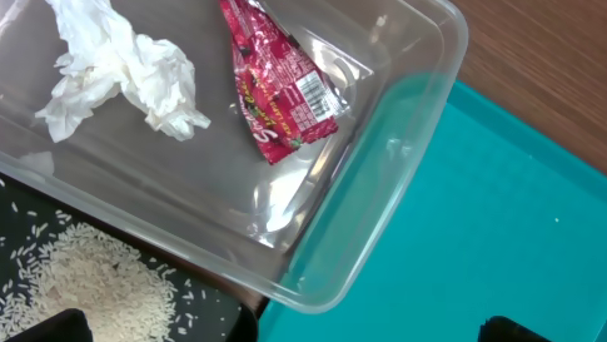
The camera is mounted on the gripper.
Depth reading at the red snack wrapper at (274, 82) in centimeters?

28.3

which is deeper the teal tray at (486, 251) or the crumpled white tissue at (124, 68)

teal tray

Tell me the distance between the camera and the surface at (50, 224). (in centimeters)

28.2

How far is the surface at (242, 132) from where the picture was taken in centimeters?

30.9

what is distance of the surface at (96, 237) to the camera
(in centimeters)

28.8

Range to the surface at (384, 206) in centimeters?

22.2

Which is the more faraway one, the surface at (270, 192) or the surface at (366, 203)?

surface at (270, 192)

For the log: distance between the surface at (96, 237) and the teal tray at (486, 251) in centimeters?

31.4

